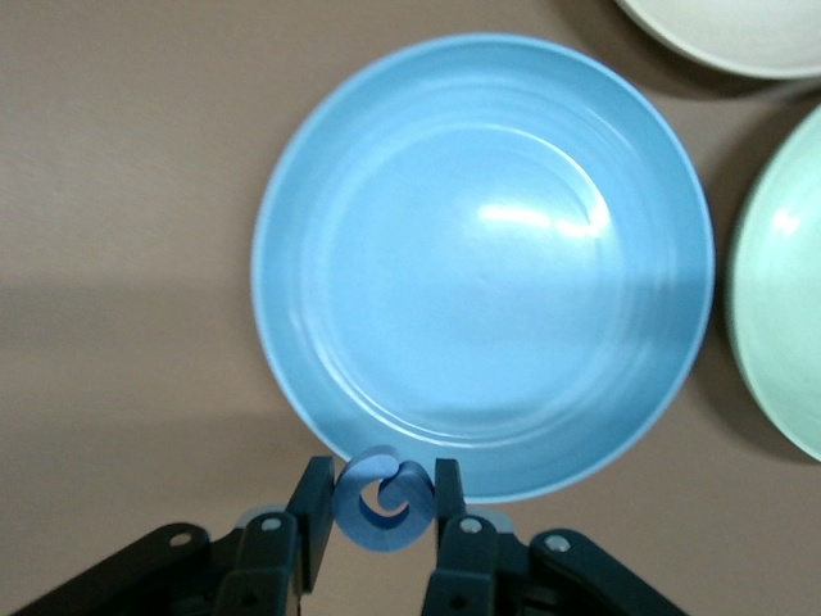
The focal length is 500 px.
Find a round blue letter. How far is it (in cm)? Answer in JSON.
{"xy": [382, 498], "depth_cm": 15.3}
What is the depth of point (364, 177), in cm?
21.6
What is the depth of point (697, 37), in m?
0.217
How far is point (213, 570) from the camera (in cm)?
10.8
